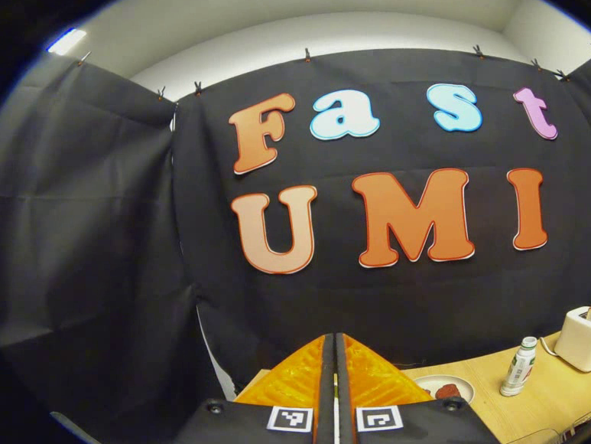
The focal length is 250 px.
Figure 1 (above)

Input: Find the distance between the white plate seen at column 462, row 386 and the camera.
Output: 14.8 inches
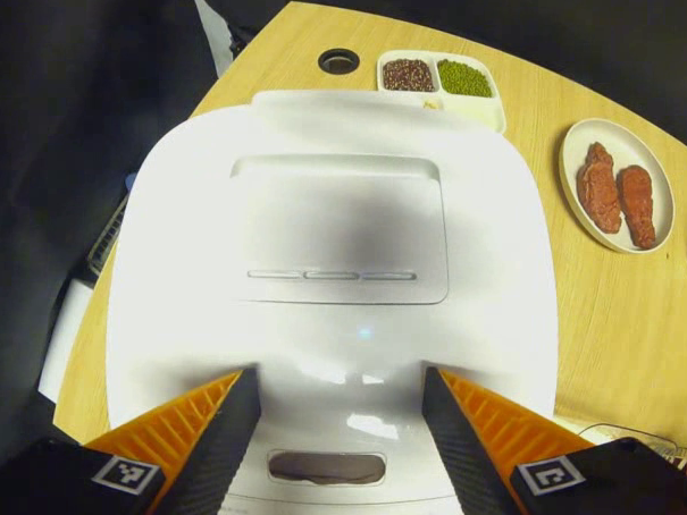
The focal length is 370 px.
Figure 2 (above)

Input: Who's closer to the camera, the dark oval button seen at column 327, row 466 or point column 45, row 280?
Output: The dark oval button seen at column 327, row 466
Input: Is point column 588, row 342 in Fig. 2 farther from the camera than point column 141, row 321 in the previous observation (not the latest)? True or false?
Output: False
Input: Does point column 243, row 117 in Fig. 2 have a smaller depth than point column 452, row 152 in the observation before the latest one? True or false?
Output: True
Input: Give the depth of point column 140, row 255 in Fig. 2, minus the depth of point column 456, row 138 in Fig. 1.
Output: -17.0 inches
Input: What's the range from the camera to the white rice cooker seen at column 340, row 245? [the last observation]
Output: 7.0 inches
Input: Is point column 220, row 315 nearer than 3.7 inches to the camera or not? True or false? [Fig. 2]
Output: False
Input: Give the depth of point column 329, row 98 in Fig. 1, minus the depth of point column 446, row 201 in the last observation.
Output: 24.1 inches
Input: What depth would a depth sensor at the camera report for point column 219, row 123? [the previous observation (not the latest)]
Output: 39.3 inches
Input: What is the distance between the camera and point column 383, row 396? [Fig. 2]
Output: 6.2 inches
